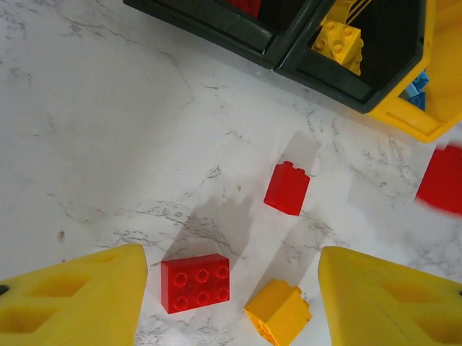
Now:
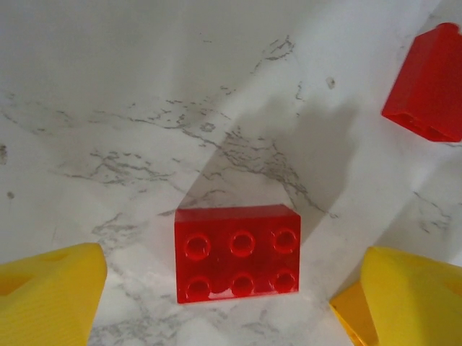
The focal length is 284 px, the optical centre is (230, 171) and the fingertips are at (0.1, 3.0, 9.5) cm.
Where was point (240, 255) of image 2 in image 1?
[202, 282]
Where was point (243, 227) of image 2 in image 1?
[202, 266]
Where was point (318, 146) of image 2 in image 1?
[234, 221]
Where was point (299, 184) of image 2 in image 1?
[226, 242]
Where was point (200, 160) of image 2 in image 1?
[174, 232]
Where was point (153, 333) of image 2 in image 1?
[145, 342]
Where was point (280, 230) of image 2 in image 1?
[220, 266]
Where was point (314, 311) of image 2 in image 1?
[236, 315]
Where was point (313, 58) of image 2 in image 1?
[230, 176]
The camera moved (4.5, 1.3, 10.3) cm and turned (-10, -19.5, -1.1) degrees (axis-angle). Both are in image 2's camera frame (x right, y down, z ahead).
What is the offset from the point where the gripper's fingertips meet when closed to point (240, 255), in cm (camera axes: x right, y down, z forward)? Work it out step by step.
Same point in image 1: (202, 282)
Lens distortion: small
With the camera's turn undone = (202, 282) rotated by (10, 19.5, 1.1) degrees = (298, 230)
Disparity in x = 298 - 240 = 58 px
Pixels from centre = 298 - 230 = 68 px
Depth = (focal length × move right - pixels from centre × move ahead) / disparity = (284 × 4.5 - 68 × 10.3) / 58 = (1278 - 700.4) / 58 = 577.6 / 58 = 10.0 cm
Right of the camera = (x - centre x) × depth / focal length = (240 - 230) × 10.0 / 284 = 0.4 cm
Down from the camera = (y - centre y) × depth / focal length = (255 - 171) × 10.0 / 284 = 3.0 cm
Offset = (right, down, depth) - fingertips = (0.4, 3.0, 10.0) - (0.1, 3.0, 9.5) = (0.3, 0.0, 0.5) cm
If I closed now, would that point be between the fingertips? yes
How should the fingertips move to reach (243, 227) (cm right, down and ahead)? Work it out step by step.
Same point in image 1: (202, 266)
Lens distortion: small
With the camera's turn undone = (202, 266) rotated by (10, 19.5, 1.1) degrees = (298, 215)
Disparity in x = 298 - 243 = 55 px
Pixels from centre = 298 - 230 = 68 px
Depth = (focal length × move right - pixels from centre × move ahead) / disparity = (284 × 4.5 - 68 × 10.3) / 55 = (1278 - 700.4) / 55 = 577.6 / 55 = 10.5 cm
Right of the camera = (x - centre x) × depth / focal length = (243 - 230) × 10.5 / 284 = 0.5 cm
Down from the camera = (y - centre y) × depth / focal length = (227 - 171) × 10.5 / 284 = 2.1 cm
Offset = (right, down, depth) - fingertips = (0.5, 2.1, 10.5) - (0.1, 3.0, 9.5) = (0.4, -0.9, 1.0) cm
If I closed now, would that point be between the fingertips? maybe
